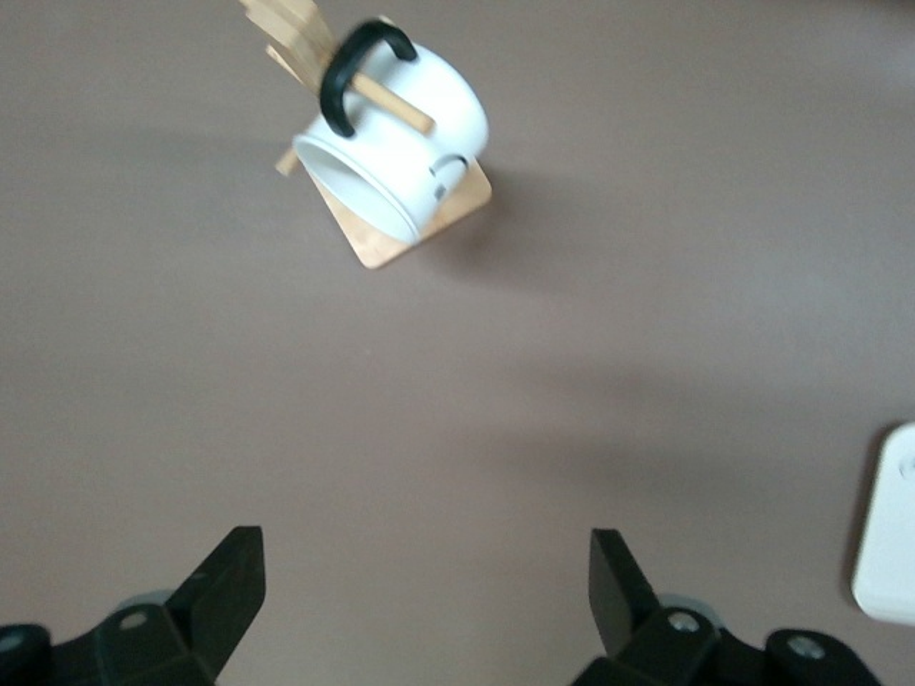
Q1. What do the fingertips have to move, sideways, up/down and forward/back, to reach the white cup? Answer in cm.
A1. left by 2.9cm, up by 14.8cm, forward by 15.8cm

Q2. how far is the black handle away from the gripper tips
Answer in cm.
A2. approximately 25.3cm

